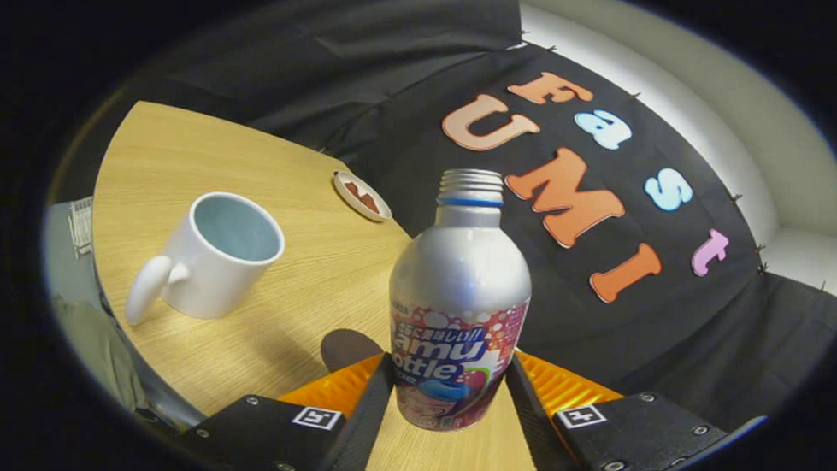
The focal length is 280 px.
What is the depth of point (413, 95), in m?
0.945
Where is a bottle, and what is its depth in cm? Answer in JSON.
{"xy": [459, 300], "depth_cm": 10.4}
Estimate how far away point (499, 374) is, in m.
0.126
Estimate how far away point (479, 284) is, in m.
0.105
